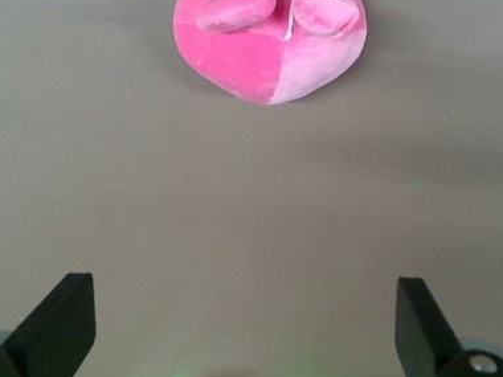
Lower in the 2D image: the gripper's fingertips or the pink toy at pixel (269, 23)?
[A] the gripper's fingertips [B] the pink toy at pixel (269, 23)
A

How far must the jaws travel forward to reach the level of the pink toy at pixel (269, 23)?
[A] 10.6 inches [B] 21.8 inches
A

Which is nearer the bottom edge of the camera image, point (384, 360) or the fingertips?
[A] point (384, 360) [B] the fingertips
A

